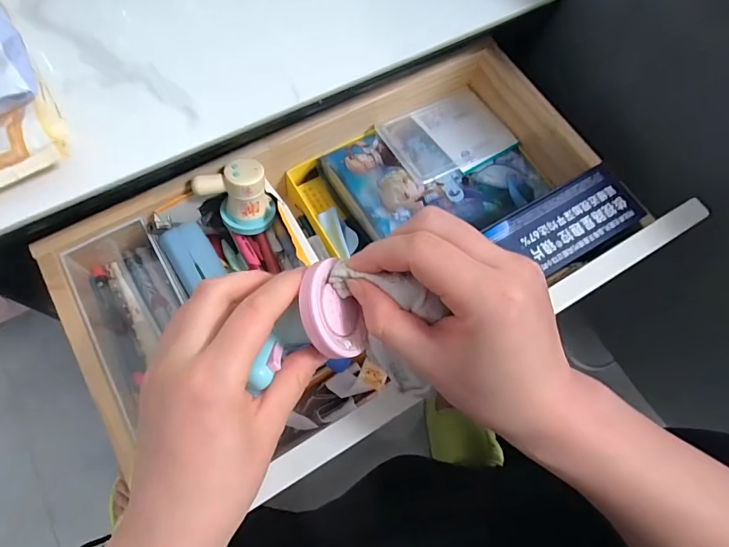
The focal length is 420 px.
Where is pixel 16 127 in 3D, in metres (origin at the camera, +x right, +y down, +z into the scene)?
(-0.228, -0.096, 0.250)

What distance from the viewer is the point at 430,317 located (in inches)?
8.06

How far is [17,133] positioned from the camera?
24.9 cm

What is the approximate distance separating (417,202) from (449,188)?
3.8 centimetres

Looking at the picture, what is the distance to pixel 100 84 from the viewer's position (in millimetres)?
305

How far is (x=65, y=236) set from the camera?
0.324 meters

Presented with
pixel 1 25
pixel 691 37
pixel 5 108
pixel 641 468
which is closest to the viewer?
pixel 641 468

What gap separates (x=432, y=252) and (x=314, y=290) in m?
0.058

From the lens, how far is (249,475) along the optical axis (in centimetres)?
18.4

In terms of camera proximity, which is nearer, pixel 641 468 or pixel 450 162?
pixel 641 468

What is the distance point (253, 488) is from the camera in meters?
0.187

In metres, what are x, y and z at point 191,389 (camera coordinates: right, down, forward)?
(-0.073, 0.049, 0.168)

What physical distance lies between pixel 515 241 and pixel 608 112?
17.3 centimetres

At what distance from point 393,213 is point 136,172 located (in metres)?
0.226

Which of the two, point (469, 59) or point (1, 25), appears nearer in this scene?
point (1, 25)

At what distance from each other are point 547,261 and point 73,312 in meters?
0.386

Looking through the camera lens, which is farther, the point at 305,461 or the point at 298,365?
the point at 305,461

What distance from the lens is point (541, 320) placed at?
0.185 m

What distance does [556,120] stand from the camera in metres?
0.424

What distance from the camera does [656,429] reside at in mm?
222

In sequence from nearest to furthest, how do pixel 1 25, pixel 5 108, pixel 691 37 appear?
pixel 5 108 → pixel 1 25 → pixel 691 37

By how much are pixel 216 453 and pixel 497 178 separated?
0.380 metres

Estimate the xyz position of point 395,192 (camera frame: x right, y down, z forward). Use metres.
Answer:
(0.029, -0.080, 0.413)
